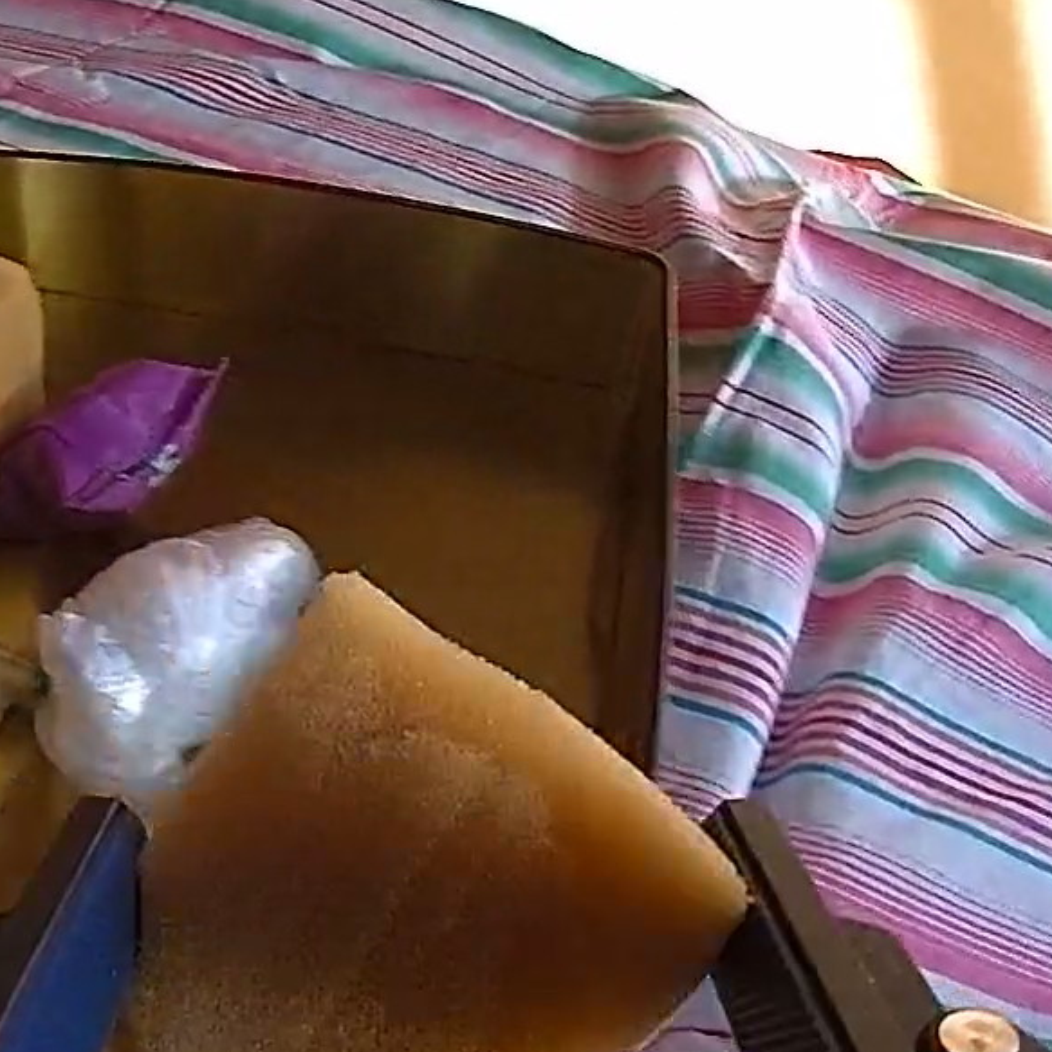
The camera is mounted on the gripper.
Query: For a loop over y counting up from 0 in top-left-origin pixel coordinates, which is reached first, the plastic-wrapped ball or the purple packet located at (101, 444)?
Result: The purple packet.
Query: If fog creeps into the image from the bottom edge, which of the plastic-wrapped ball or the purple packet located at (101, 444) is swallowed first?
Result: The plastic-wrapped ball.
Query: Would cropping away the right half of this picture keep the plastic-wrapped ball in view?
Result: Yes.
